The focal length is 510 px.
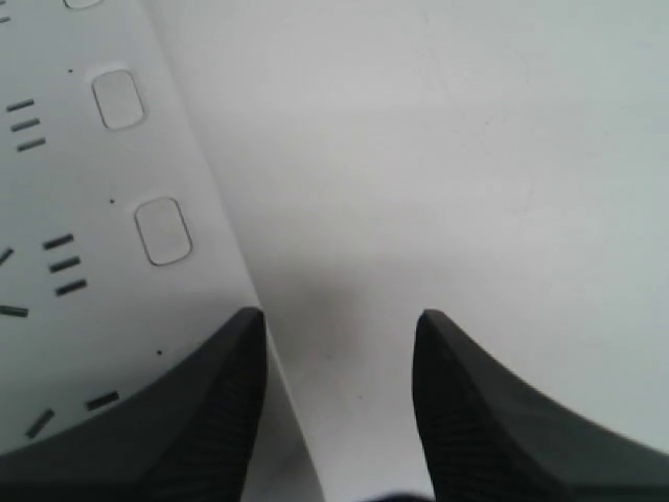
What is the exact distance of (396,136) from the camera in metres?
0.18

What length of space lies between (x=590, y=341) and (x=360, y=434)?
77 mm

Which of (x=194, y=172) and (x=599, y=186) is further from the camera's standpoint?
(x=599, y=186)

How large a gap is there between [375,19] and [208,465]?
161 mm

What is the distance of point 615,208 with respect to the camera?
0.17 metres

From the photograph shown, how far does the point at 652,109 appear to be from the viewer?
184mm

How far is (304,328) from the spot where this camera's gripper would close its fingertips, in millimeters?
39

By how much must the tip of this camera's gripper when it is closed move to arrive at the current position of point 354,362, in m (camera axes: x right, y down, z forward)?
(0.005, 0.007, 0.036)

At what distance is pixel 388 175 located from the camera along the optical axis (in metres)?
0.17

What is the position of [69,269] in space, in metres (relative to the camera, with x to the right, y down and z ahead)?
(-0.066, 0.011, 0.130)

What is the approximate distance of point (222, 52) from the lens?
180 millimetres

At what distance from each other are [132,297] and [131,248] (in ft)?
0.04

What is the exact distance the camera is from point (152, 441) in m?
0.06

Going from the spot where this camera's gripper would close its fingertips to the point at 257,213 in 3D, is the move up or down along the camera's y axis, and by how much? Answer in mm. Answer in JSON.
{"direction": "up", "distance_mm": 38}

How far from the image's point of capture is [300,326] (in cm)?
15.7

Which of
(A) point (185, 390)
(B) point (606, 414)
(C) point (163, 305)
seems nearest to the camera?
(A) point (185, 390)

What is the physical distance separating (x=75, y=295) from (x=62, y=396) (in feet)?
0.08

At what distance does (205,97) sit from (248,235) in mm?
51

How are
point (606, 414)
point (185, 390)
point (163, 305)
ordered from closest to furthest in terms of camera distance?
point (185, 390)
point (163, 305)
point (606, 414)

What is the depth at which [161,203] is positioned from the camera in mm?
137

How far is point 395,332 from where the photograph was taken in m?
0.16

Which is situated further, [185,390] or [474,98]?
[474,98]

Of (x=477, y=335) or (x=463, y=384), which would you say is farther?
(x=477, y=335)

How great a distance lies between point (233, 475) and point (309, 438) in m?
0.06

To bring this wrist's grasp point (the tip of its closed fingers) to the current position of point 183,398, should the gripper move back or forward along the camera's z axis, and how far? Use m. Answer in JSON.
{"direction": "back", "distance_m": 0.044}

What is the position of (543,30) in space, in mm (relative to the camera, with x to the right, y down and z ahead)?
(77, -72, 190)

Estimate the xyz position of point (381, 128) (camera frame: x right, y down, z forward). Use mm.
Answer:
(16, -34, 176)
